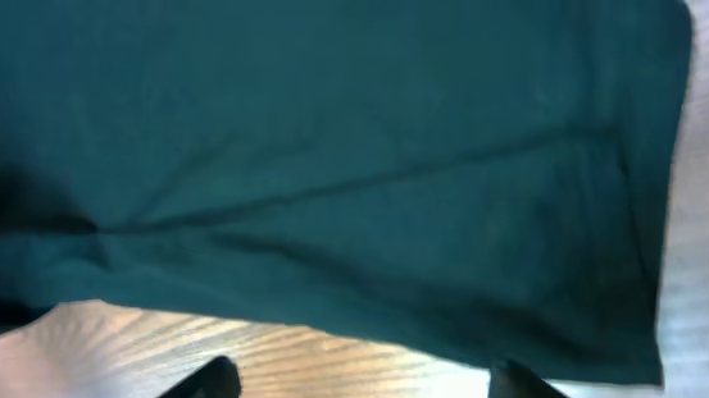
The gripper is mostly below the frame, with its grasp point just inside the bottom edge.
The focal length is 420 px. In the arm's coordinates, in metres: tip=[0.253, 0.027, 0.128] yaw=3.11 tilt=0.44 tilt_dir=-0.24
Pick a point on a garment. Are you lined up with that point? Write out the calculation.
Garment: at (364, 168)
Spot straight below the gripper: (476, 215)
Gap right in the image ~ -0.064 m
Gap up in the image ~ 0.018 m
Image right, in the arm's axes = (cos(yaw), sin(yaw)) = (cos(3.11), sin(3.11)) = (-1.000, 0.032)
Image up, in the arm's axes = (-sin(yaw), cos(yaw)) = (-0.032, -1.000)
Move = gap right * image right + gap up * image up = -0.064 * (-1.000, 0.032) + 0.018 * (-0.032, -1.000) = (0.063, -0.020) m
Target = tip + move = (0.253, 0.027) + (0.063, -0.020) = (0.316, 0.007) m
Distance to move = sqrt(0.063**2 + (-0.020)**2) = 0.066 m
Lined up (within 0.02 m)? 0.066 >= 0.02, so no
